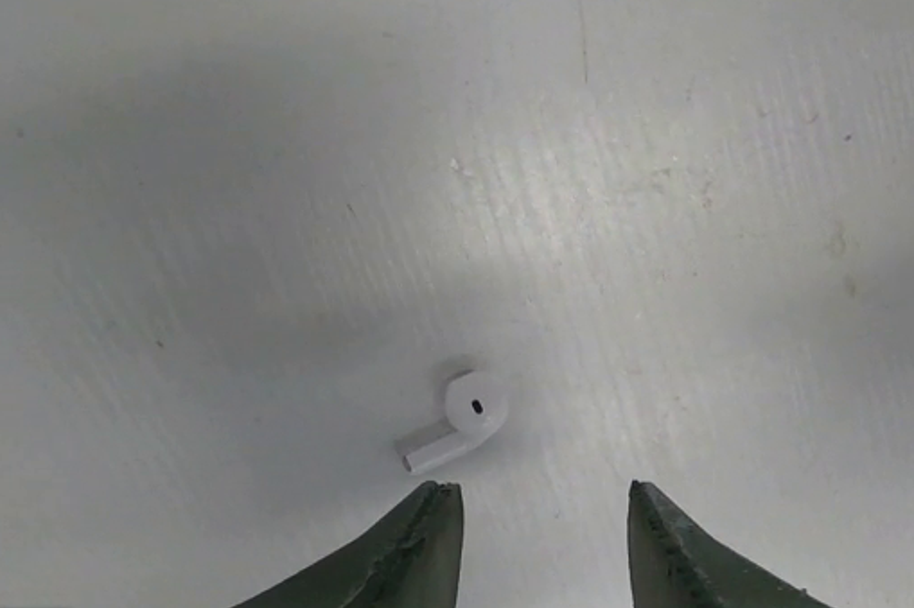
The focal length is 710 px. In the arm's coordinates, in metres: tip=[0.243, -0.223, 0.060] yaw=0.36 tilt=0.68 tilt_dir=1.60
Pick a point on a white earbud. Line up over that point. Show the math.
White earbud: at (474, 395)
Spot straight below the gripper: (504, 440)
Gap right in the picture ≈ -0.008 m
Gap up in the picture ≈ 0.014 m
Picture right, in the arm's axes = (cos(yaw), sin(yaw)) = (cos(0.36), sin(0.36)) = (0.936, 0.352)
Picture up, in the arm's axes = (-sin(yaw), cos(yaw)) = (-0.352, 0.936)
Move = gap right × picture right + gap up × picture up = -0.008 × (0.936, 0.352) + 0.014 × (-0.352, 0.936) = (-0.012, 0.010) m
Target = tip + move = (0.243, -0.223) + (-0.012, 0.010) = (0.231, -0.213) m
Distance to move = √((-0.012)² + 0.010²) = 0.016 m
Lined up to begin with (within 0.02 m)? 0.016 < 0.02, so yes
